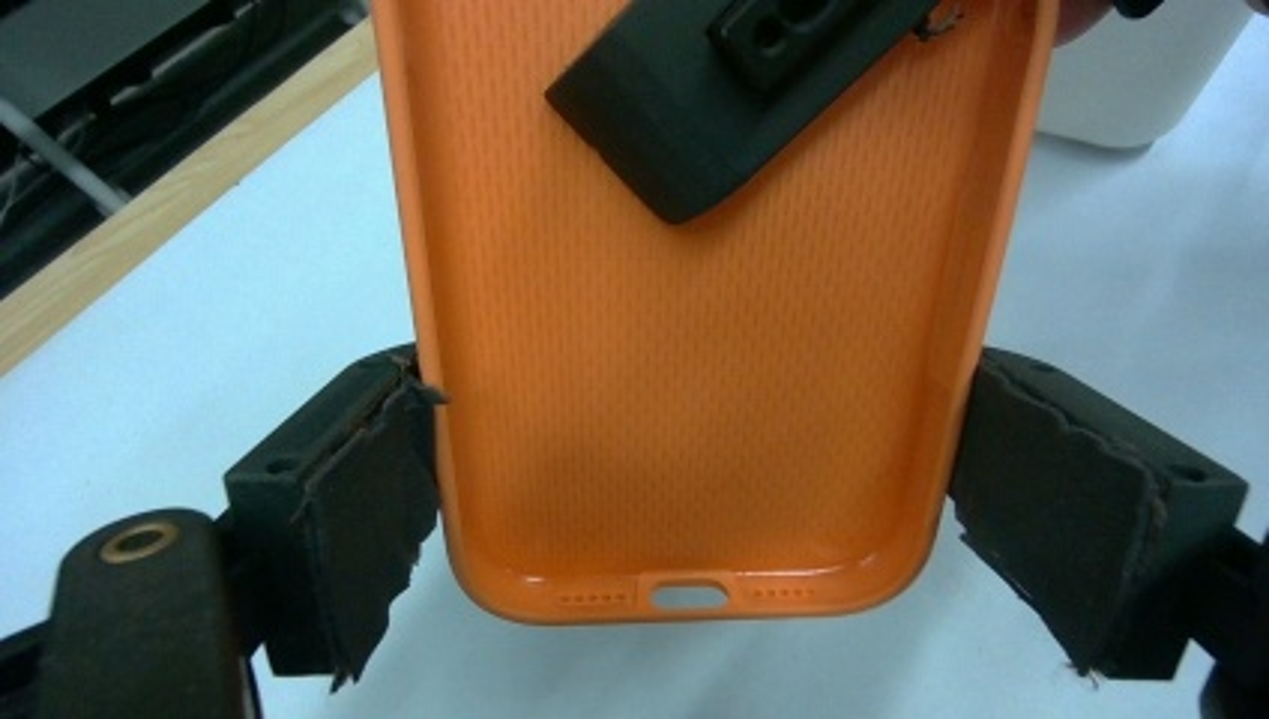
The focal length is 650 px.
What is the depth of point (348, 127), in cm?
34.9
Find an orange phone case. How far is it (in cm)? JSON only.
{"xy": [701, 372], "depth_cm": 8.6}
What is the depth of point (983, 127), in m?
0.075
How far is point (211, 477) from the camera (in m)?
0.244
